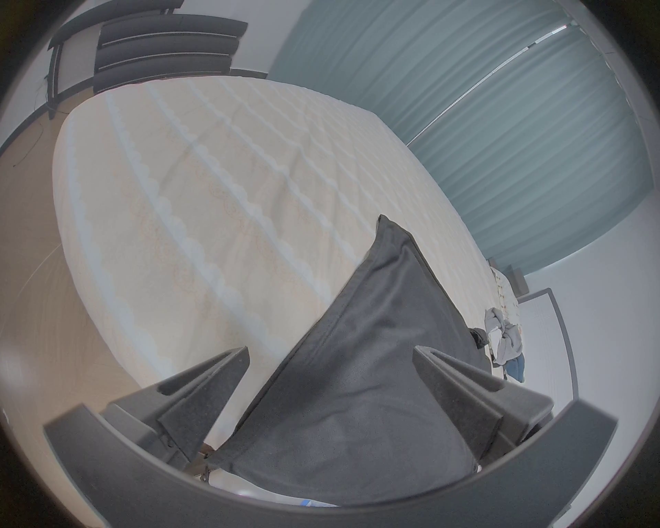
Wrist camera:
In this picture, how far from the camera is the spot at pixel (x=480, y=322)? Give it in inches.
18.9 inches
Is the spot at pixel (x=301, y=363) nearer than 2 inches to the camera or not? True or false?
False
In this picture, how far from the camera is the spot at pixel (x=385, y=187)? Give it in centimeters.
40.1 centimeters
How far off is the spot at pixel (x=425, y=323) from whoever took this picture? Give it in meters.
0.259 meters
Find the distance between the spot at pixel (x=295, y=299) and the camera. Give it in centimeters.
17.0 centimeters
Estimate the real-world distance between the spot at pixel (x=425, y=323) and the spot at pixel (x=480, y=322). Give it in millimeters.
438 millimeters
